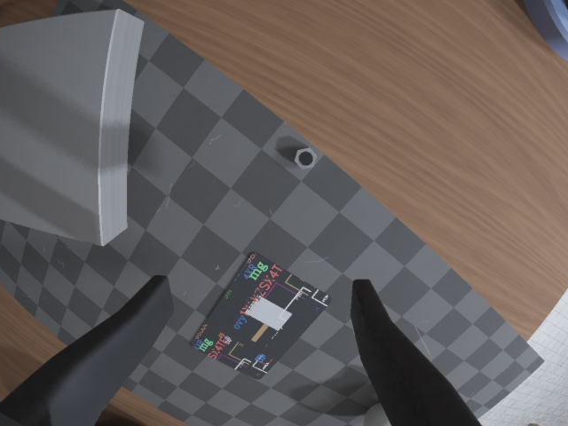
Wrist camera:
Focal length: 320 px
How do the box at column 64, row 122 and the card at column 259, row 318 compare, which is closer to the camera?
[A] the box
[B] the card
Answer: [A] the box
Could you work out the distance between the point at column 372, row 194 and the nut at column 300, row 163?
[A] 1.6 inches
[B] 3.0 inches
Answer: [A] 1.6 inches
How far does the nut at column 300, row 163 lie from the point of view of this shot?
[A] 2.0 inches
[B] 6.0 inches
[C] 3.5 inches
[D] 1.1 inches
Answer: [B] 6.0 inches
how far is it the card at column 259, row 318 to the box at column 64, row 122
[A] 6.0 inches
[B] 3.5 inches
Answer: [A] 6.0 inches
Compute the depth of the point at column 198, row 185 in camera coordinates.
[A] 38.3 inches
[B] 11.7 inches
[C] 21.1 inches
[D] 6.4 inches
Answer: [D] 6.4 inches
